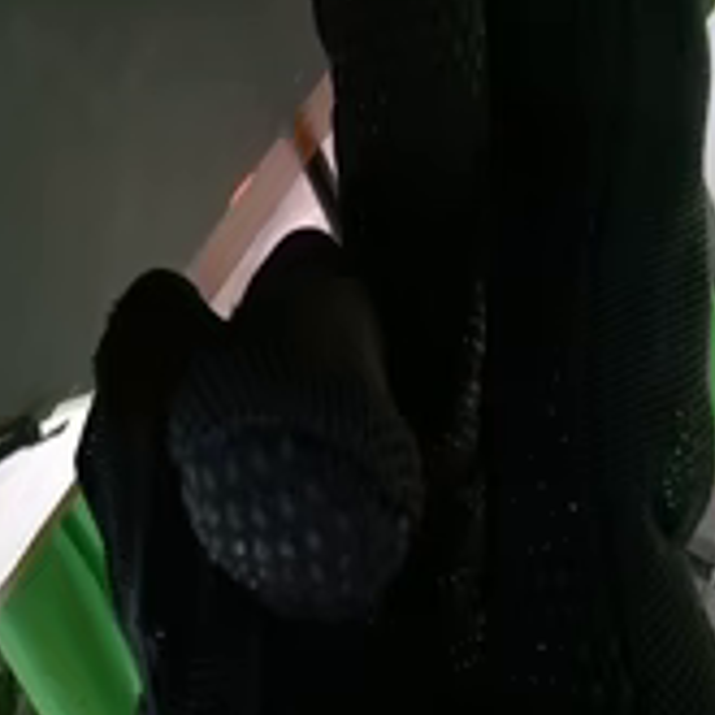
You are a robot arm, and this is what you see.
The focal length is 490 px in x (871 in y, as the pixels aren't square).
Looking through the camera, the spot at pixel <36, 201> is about 15.0cm away.
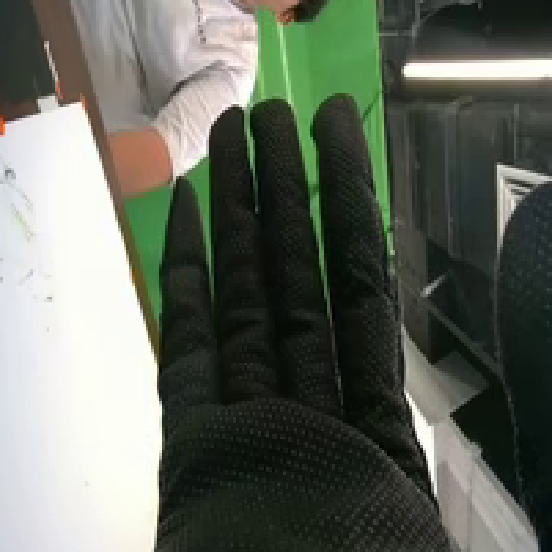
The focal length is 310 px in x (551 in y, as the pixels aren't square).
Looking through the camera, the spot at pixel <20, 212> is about 23.8cm away.
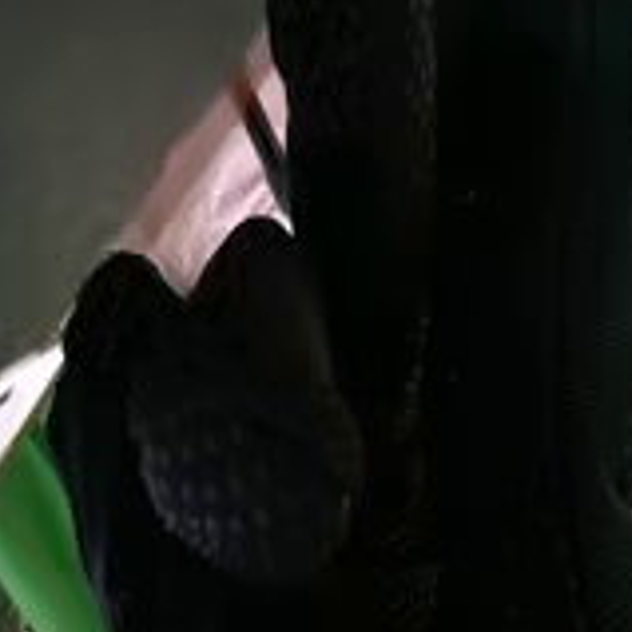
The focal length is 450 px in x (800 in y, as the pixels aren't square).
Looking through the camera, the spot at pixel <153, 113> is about 22.4cm away.
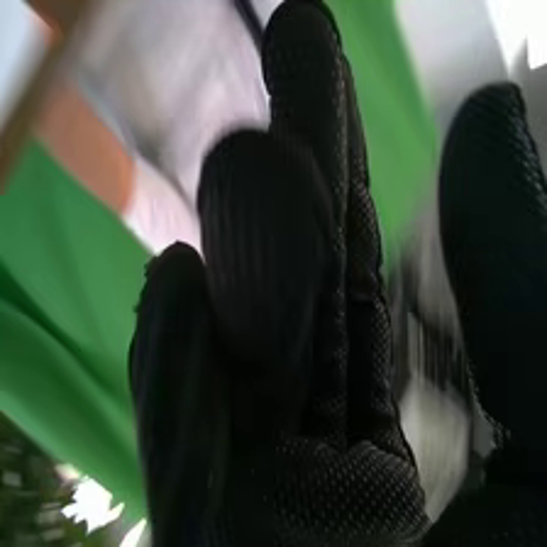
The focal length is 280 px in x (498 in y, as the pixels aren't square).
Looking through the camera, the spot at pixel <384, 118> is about 125.0cm away.
